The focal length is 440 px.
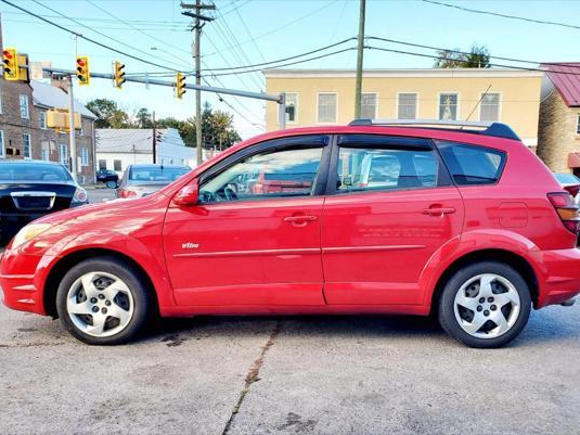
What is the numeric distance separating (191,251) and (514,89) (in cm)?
2834

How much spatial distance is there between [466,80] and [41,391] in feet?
94.0

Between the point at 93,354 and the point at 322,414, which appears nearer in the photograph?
the point at 322,414

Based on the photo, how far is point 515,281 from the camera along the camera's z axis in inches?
131

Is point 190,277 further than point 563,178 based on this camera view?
No

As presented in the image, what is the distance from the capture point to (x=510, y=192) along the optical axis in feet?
11.0

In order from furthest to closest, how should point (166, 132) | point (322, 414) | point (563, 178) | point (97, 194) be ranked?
1. point (166, 132)
2. point (97, 194)
3. point (563, 178)
4. point (322, 414)

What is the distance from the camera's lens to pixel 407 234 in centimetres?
331

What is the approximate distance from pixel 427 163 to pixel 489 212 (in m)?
0.60

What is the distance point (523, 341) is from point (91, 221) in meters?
3.63

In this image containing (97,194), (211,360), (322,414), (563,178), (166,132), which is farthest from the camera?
(166,132)

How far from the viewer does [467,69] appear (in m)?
26.5

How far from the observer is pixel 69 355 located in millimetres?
3362

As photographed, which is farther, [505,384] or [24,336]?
[24,336]

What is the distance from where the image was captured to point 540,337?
3722 mm

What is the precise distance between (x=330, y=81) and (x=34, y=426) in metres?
27.4

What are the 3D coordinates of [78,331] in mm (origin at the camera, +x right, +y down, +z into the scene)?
(-1650, 889, 3483)

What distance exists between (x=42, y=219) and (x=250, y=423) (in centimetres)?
243

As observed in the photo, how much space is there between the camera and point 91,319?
351cm

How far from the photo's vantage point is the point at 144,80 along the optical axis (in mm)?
17958

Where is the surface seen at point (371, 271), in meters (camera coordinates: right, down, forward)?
(0.63, 0.42, 3.36)

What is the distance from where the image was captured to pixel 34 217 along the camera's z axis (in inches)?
280

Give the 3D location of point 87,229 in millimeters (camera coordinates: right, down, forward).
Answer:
(-1546, 91, 3402)
